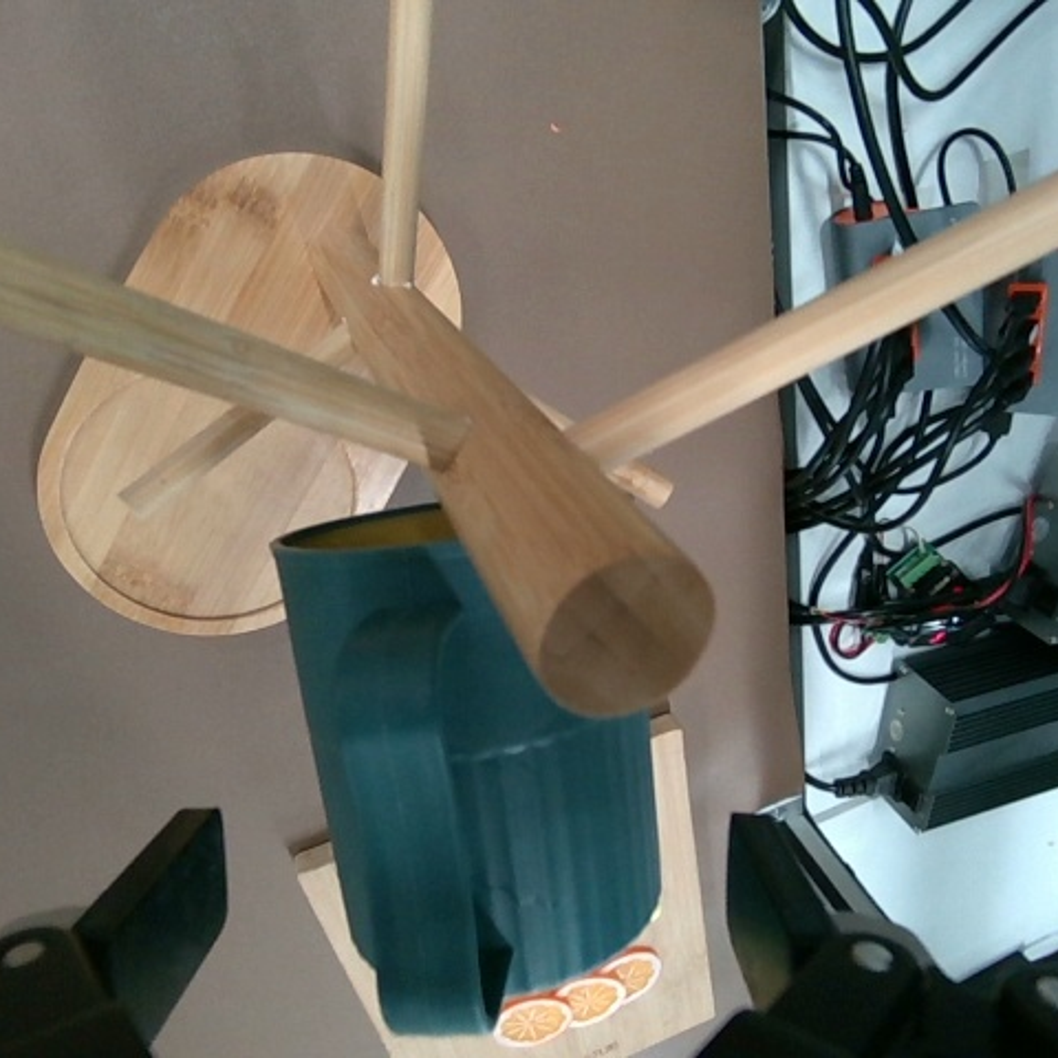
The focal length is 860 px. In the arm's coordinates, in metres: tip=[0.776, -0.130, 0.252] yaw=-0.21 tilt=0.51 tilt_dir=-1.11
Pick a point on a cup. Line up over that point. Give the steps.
Cup: at (481, 818)
Spot straight below the gripper: (475, 861)
Gap right in the image ≈ 0.001 m
Gap up in the image ≈ 0.015 m
Image right, in the arm's axes = (cos(yaw), sin(yaw)) = (cos(-0.21), sin(-0.21)) = (0.978, -0.208)
Image up, in the arm's axes = (-sin(yaw), cos(yaw)) = (0.208, 0.978)
Move = gap right × image right + gap up × image up = 0.001 × (0.978, -0.208) + 0.015 × (0.208, 0.978) = (0.004, 0.014) m
Target = tip + move = (0.776, -0.130) + (0.004, 0.014) = (0.780, -0.116) m
Length of the move = √(0.004² + 0.014²) = 0.015 m
Lined up already (within 0.02 m)? 0.015 < 0.02, so yes
